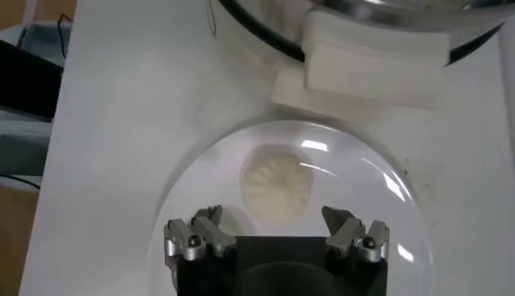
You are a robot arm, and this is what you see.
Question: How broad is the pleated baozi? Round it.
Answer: 8 centimeters

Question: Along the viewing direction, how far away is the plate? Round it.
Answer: 32 centimeters

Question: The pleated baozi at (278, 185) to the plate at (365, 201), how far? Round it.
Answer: 11 centimeters

